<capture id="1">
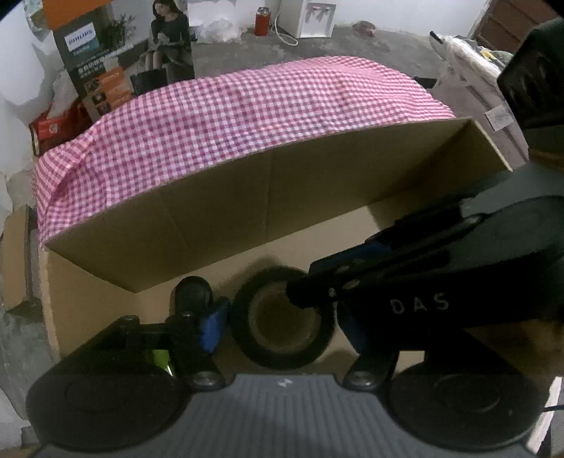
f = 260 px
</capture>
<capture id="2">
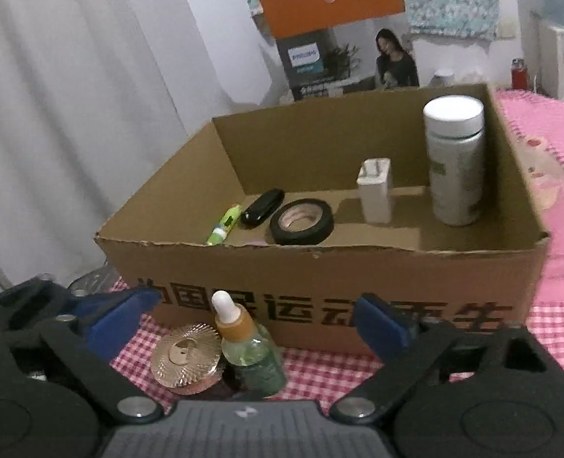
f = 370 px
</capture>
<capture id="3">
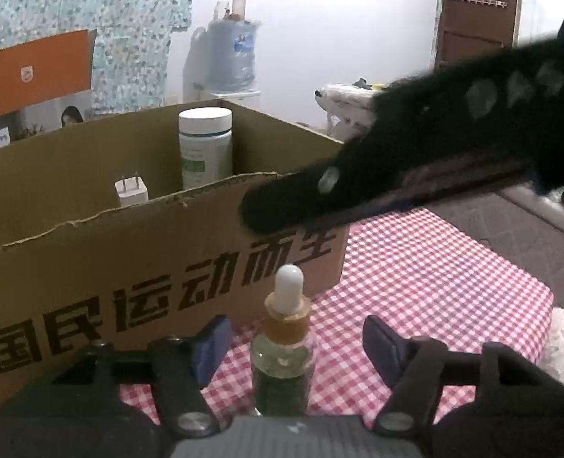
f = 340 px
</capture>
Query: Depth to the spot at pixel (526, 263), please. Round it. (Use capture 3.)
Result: approx. 20 inches
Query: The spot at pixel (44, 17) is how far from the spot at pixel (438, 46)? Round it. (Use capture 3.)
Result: approx. 118 inches
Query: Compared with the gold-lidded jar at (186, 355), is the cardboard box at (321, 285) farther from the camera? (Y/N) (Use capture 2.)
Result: N
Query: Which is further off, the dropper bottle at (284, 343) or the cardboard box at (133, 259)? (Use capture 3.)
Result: the cardboard box
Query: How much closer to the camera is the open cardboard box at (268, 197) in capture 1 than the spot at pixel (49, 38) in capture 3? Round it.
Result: 24 inches
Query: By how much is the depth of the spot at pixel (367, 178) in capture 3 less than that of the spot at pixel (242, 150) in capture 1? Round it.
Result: 7 inches
